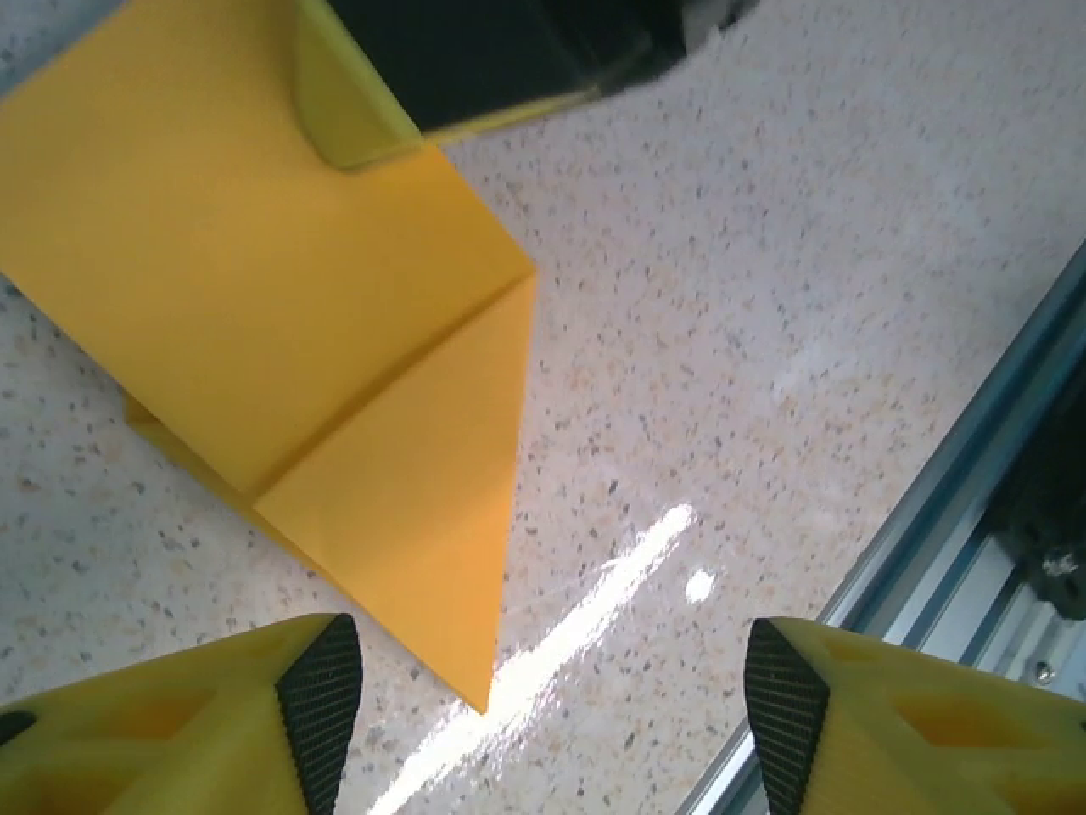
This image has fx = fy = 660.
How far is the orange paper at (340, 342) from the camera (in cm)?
15.5
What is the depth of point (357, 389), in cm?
16.4
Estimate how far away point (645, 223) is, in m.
0.25
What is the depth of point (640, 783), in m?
0.22
